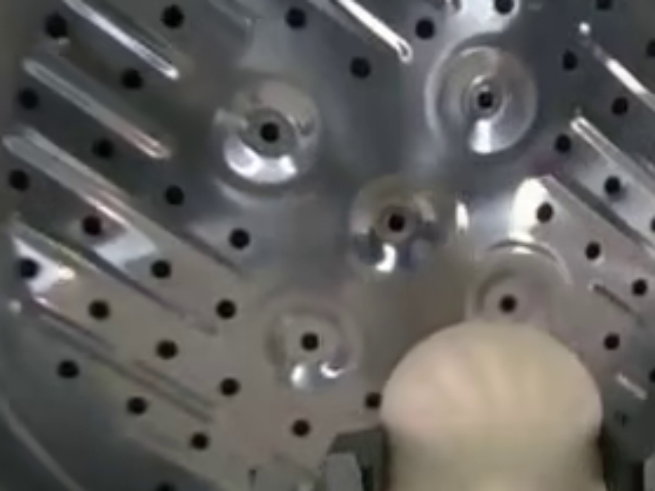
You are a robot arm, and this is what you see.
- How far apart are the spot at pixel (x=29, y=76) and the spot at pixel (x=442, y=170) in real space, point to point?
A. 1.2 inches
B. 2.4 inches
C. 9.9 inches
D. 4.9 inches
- D.
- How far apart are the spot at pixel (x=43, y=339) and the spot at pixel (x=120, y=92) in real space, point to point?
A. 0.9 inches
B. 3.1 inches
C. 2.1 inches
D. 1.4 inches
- B.
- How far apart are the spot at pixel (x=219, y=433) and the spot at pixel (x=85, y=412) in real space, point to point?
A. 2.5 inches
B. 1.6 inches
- B.
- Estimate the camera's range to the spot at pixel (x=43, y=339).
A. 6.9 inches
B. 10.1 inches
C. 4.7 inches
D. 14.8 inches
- B.
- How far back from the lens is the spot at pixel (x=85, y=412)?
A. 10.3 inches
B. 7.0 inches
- A.
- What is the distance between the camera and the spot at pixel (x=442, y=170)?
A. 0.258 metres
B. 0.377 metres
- A.
